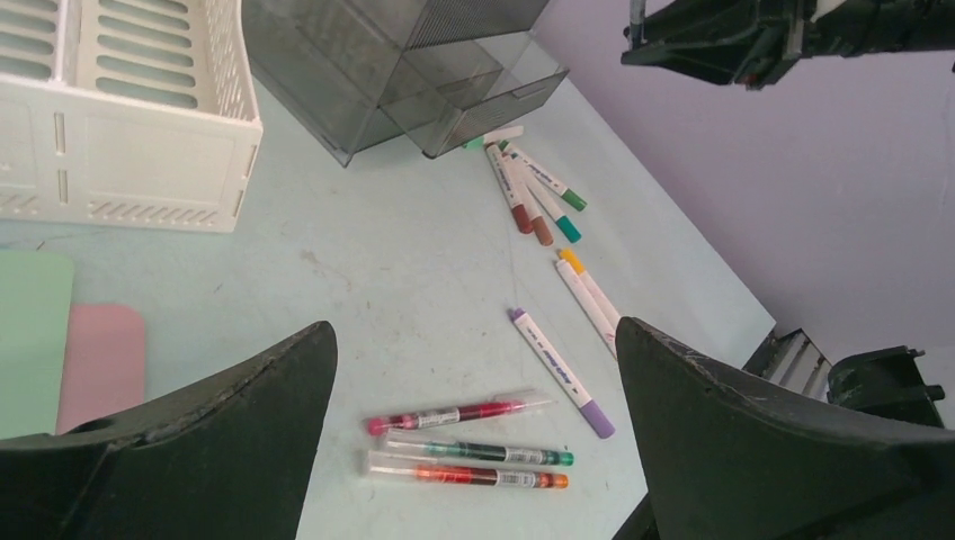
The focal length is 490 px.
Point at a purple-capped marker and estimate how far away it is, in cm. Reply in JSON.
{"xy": [560, 371], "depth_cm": 38.4}
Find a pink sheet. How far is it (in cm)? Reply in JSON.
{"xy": [101, 366], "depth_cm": 22.8}
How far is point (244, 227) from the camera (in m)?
0.316
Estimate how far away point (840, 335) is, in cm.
68.6
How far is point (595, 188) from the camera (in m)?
0.628
